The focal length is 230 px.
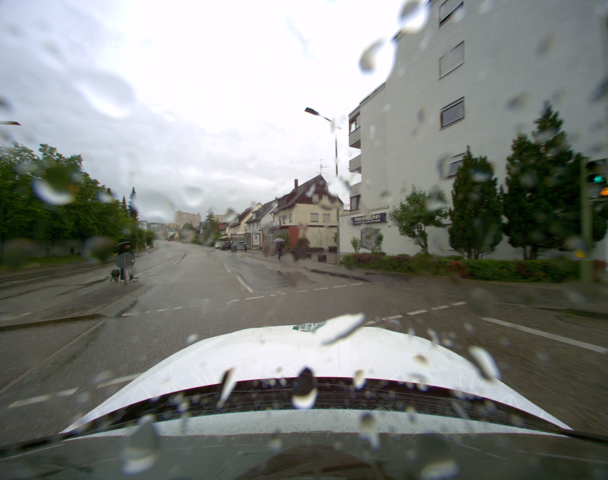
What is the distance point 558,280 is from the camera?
6.98 m

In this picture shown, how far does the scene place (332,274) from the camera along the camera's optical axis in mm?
9942

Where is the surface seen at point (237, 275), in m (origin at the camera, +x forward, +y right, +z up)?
(11.01, -3.45, -1.75)

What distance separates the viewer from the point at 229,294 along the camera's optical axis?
7.11m

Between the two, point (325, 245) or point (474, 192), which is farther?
point (325, 245)

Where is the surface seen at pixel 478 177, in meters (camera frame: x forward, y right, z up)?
(7.78, 5.82, 2.07)

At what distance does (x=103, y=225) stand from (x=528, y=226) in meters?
36.0

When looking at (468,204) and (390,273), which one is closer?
(468,204)

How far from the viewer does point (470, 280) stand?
24.3 feet

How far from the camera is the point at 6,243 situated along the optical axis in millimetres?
19264

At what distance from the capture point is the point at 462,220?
7.79 metres

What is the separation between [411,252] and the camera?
46.2ft

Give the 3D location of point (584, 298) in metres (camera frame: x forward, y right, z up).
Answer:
(4.94, 6.01, -1.28)

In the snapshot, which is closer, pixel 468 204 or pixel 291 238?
pixel 468 204

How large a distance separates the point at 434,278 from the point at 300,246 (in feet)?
65.3

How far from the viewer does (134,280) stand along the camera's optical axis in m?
10.3

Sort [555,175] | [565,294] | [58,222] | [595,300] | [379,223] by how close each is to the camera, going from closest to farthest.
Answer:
[595,300]
[565,294]
[555,175]
[379,223]
[58,222]

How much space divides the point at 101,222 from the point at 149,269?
19.4 metres

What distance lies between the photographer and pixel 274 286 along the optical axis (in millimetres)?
7859

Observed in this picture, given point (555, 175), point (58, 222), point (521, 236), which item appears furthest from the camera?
point (58, 222)

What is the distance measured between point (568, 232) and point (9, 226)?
100ft

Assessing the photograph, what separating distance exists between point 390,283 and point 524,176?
226 inches

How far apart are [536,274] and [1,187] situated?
2675 centimetres
